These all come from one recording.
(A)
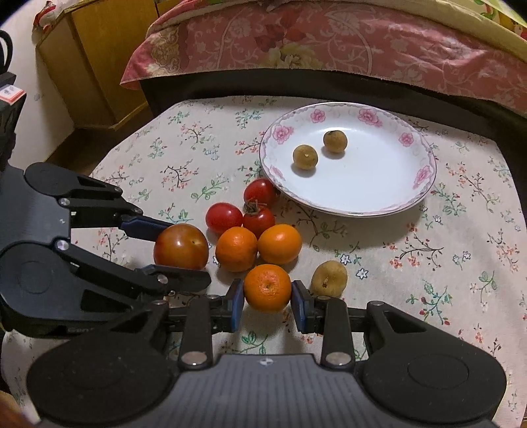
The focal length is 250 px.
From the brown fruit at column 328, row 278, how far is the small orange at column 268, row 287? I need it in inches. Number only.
1.9
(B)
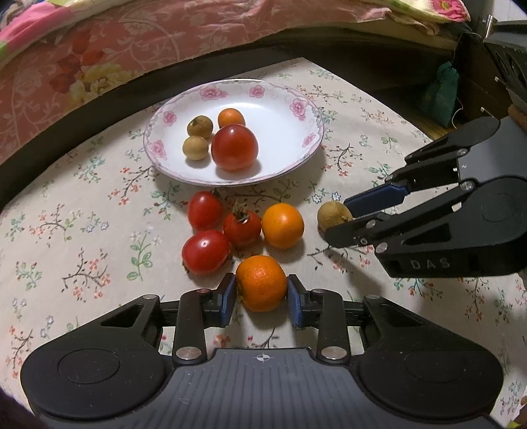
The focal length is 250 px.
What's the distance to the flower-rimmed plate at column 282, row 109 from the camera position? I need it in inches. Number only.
10.3
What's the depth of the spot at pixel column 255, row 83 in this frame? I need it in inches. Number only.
10.5
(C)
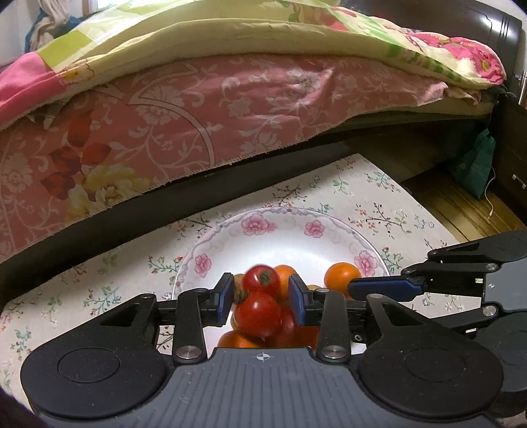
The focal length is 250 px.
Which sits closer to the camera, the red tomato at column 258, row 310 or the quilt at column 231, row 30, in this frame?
red tomato
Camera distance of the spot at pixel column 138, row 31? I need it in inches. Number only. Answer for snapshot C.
5.9
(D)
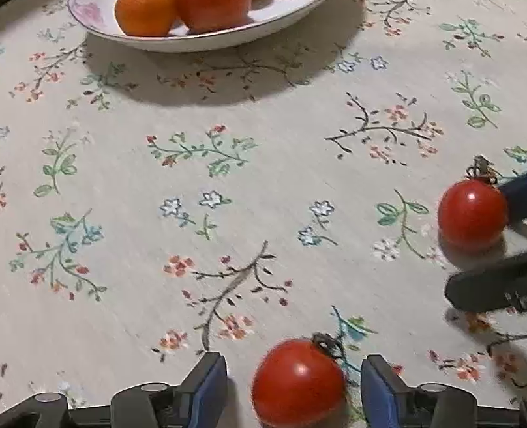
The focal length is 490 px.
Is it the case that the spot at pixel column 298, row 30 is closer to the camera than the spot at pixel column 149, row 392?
no
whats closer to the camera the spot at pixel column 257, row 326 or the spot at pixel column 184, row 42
spot at pixel column 257, row 326
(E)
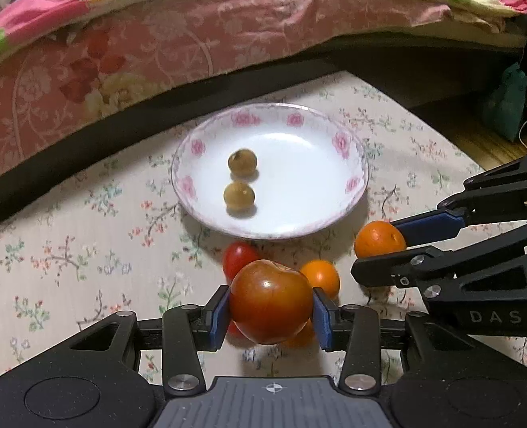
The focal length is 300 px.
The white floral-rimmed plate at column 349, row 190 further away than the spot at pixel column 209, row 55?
no
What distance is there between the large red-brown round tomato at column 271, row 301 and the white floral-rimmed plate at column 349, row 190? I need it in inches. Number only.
6.5
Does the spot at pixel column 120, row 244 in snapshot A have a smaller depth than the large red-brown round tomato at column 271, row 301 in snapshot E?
no
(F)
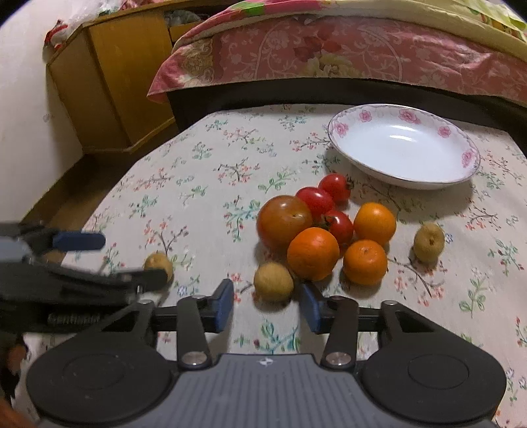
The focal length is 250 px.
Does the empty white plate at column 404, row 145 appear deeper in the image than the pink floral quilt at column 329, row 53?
no
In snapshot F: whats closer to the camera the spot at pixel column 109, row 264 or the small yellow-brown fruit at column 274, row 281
small yellow-brown fruit at column 274, row 281
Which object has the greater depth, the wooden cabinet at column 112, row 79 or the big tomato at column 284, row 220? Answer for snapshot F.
wooden cabinet
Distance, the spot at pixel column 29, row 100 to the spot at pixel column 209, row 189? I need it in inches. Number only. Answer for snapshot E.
9.0
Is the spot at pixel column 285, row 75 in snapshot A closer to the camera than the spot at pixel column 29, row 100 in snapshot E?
no
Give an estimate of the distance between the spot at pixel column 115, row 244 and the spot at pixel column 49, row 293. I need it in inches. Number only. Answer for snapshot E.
3.2
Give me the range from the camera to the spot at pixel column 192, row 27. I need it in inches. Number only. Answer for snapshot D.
9.9
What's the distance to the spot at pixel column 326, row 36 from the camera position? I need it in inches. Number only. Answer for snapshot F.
11.4
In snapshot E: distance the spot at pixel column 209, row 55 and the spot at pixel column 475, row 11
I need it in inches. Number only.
25.5
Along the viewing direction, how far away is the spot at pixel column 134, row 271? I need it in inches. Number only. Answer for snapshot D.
7.5
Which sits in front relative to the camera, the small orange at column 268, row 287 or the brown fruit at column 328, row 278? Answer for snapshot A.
small orange
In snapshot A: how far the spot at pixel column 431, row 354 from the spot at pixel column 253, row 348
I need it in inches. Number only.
5.3
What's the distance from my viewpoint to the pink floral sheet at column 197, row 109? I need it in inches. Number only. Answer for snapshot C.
8.2
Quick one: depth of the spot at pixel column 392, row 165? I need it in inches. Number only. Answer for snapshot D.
8.3
